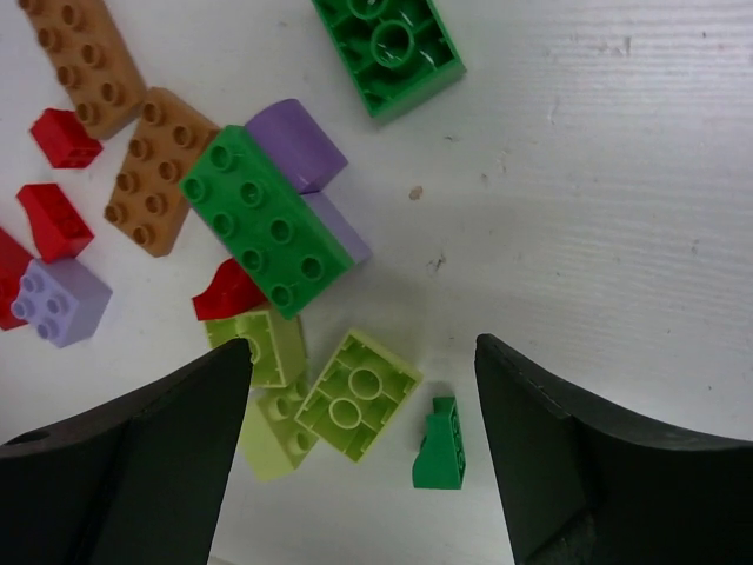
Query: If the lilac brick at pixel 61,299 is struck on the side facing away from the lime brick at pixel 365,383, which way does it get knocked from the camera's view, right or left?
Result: right
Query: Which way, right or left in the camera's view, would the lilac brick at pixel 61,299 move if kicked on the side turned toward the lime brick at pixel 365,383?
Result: left
